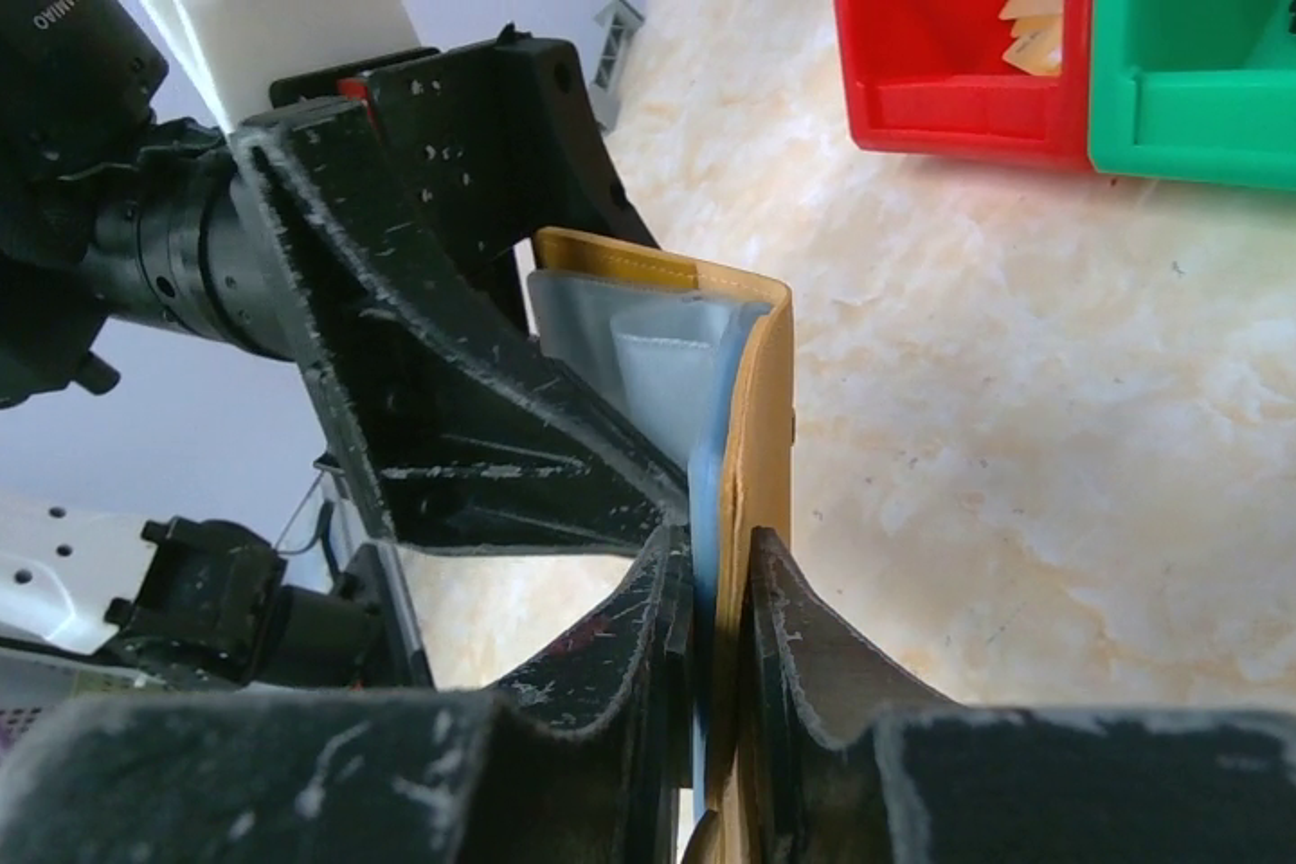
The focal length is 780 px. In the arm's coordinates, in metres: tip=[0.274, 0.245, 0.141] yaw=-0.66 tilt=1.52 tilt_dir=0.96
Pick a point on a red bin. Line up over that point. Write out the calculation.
Red bin: at (940, 99)
Spot straight below the gripper: (1012, 700)
Error right in the picture ≈ 0.041 m (as if seen from straight overhead; perspective puts the point's pixel left of the landing spot)
Error up in the picture ≈ 0.205 m
Picture right, in the arm's axes = (cos(yaw), sin(yaw)) = (cos(-0.66), sin(-0.66)) = (0.790, -0.613)
Picture up, in the arm's axes = (-sin(yaw), cos(yaw)) = (0.613, 0.790)
Move = error right × picture right + error up × picture up = 0.041 × (0.790, -0.613) + 0.205 × (0.613, 0.790) = (0.158, 0.137) m
Target = tip + move = (0.274, 0.245) + (0.158, 0.137) = (0.432, 0.382) m
Distance to move = √(0.158² + 0.137²) = 0.209 m
Lined up to begin with (within 0.02 m)? 0.209 ≥ 0.02, so no
